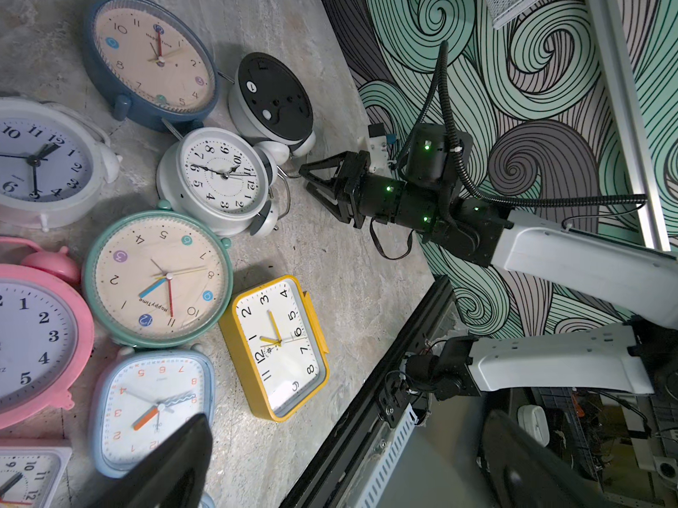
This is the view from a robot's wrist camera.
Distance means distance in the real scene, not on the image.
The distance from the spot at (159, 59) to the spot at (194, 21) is 12.2 cm.
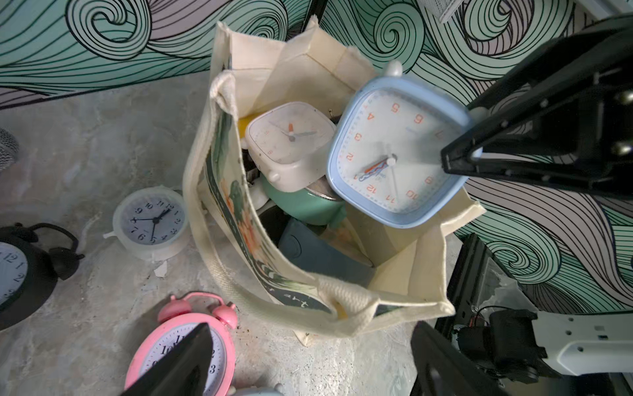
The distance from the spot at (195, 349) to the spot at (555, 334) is 46.4 cm.
